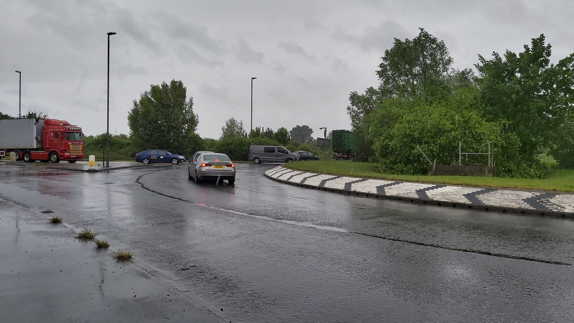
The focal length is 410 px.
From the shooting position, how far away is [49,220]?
8.61 m

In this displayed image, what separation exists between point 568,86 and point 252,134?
4788cm

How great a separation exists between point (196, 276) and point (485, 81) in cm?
2864

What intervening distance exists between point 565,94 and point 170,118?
45.8 m

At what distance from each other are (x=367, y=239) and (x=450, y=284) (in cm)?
261

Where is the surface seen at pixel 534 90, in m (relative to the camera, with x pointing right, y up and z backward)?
(16.45, 4.75, -27.19)

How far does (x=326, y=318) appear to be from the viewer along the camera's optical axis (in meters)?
3.89

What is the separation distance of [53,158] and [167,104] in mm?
21346

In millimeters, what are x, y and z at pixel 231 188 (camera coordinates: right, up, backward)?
(-2364, -1138, -17500)

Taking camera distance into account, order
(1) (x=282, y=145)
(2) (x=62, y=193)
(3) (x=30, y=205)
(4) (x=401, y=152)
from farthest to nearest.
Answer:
(1) (x=282, y=145), (4) (x=401, y=152), (2) (x=62, y=193), (3) (x=30, y=205)

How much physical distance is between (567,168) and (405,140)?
25321 mm

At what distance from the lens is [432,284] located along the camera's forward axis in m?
4.89

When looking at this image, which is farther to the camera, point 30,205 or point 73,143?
point 73,143

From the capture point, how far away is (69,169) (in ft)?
93.0

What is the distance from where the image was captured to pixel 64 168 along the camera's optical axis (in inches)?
1141

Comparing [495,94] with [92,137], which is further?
[92,137]

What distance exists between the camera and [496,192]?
12969 mm

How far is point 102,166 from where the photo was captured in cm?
3294

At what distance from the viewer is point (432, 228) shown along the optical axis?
8.62m

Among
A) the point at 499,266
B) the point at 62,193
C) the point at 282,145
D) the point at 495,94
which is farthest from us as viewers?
the point at 282,145

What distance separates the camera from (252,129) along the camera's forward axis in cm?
5688

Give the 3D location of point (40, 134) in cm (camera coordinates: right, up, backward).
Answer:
(-2332, 254, -3859)

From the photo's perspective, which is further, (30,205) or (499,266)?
(30,205)
